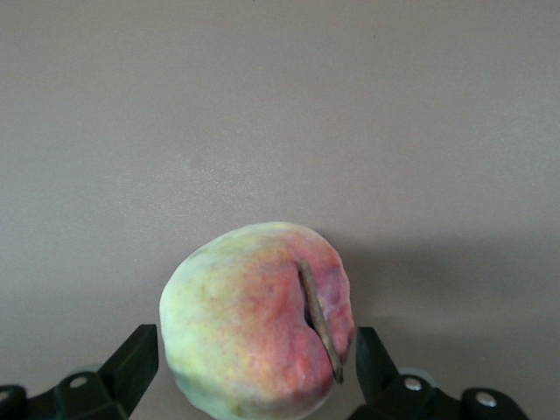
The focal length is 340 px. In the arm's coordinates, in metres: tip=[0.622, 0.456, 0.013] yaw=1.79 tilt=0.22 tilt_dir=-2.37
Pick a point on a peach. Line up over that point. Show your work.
Peach: at (259, 325)
Going straight down, the gripper lands at: (259, 334)
Offset right in the image ≈ 0.011 m
Offset up in the image ≈ 0.020 m
Image right, in the arm's axes = (cos(yaw), sin(yaw)) = (cos(1.79), sin(1.79)) = (-0.217, 0.976)
Image up, in the arm's axes = (-sin(yaw), cos(yaw)) = (-0.976, -0.217)
Move = offset right × image right + offset up × image up = 0.011 × (-0.217, 0.976) + 0.020 × (-0.976, -0.217) = (-0.022, 0.006) m
Target = tip + move = (0.622, 0.456) + (-0.022, 0.006) = (0.600, 0.462) m
Length of the move = √((-0.022)² + 0.006²) = 0.023 m
Lined up before the move (within 0.02 m)? 0.023 ≥ 0.02, so no
